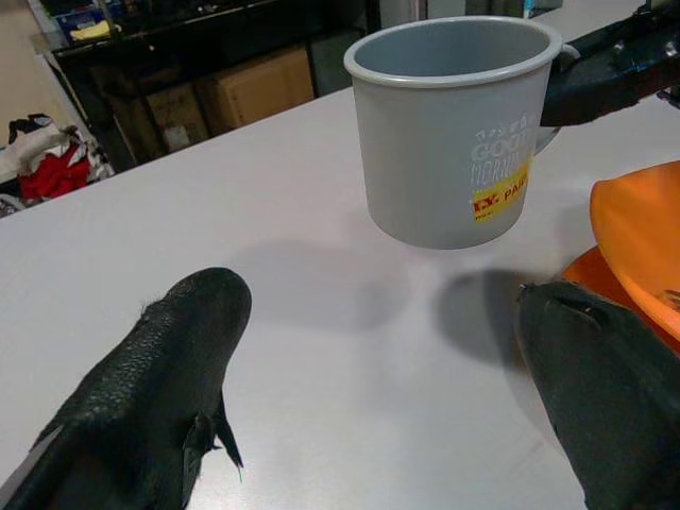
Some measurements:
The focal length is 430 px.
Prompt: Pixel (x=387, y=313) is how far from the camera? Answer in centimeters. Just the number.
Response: 27.0

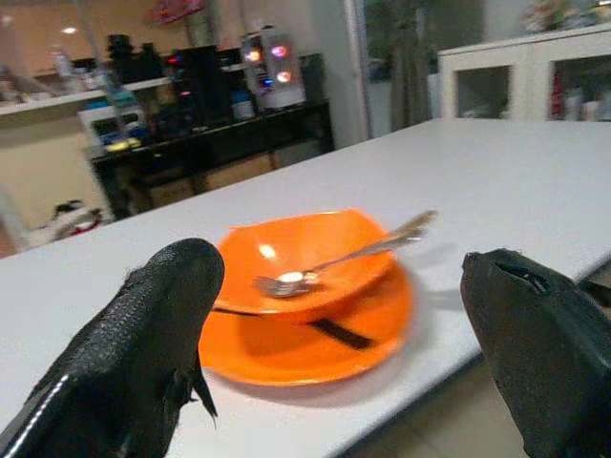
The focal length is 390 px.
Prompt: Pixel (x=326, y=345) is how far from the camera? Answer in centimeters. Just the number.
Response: 32.5

